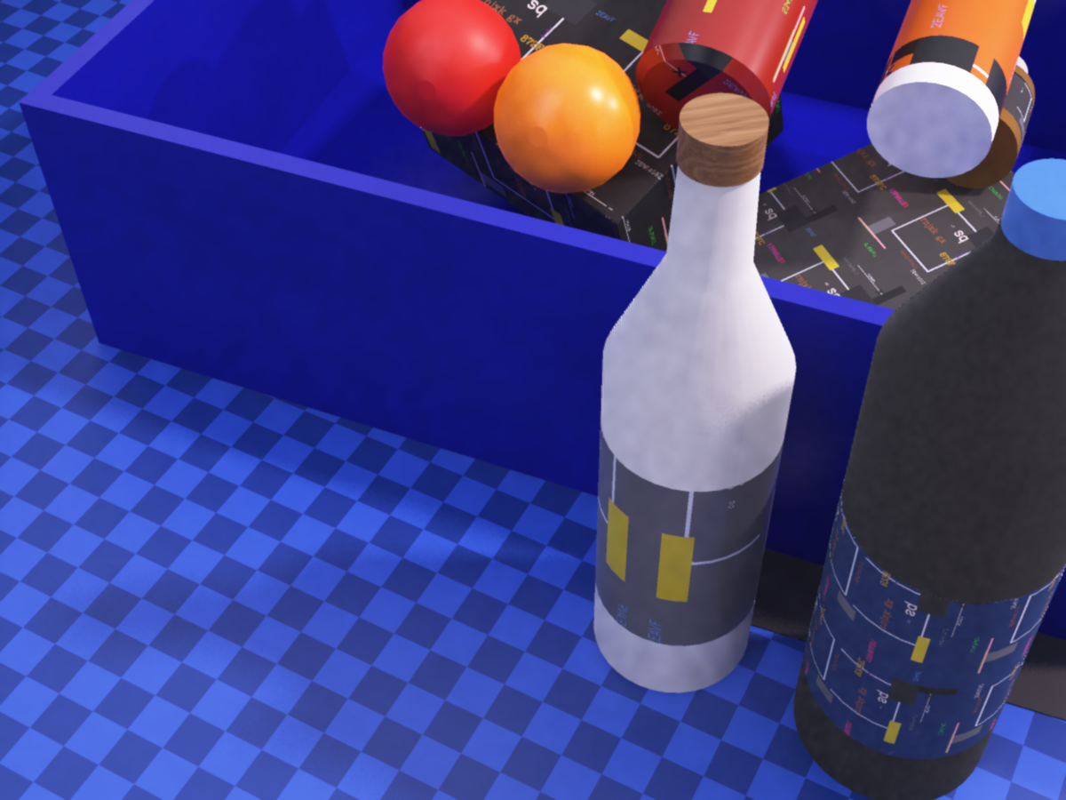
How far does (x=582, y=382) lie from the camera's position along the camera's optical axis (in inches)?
27.30

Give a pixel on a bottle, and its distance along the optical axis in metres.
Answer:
(693, 422), 0.533 metres

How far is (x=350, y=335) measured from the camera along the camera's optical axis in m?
0.738

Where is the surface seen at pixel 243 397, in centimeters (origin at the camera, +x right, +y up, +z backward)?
(-16.5, 0.1, -80.6)

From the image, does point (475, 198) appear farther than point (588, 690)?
Yes

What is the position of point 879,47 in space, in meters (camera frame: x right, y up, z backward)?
(0.231, 0.235, -0.942)

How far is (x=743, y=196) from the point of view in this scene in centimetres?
48.4

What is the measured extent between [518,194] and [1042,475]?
447mm

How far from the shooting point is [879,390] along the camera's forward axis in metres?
0.488

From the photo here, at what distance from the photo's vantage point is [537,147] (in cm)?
72.9

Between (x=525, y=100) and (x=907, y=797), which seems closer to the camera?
(x=907, y=797)

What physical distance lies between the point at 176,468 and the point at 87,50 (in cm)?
22.6

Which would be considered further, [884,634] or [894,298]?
[894,298]

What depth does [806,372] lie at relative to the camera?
630 millimetres

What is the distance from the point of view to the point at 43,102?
2.333 feet

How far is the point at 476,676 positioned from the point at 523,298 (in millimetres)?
182

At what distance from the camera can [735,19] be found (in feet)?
2.365

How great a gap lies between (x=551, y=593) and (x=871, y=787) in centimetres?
18.0
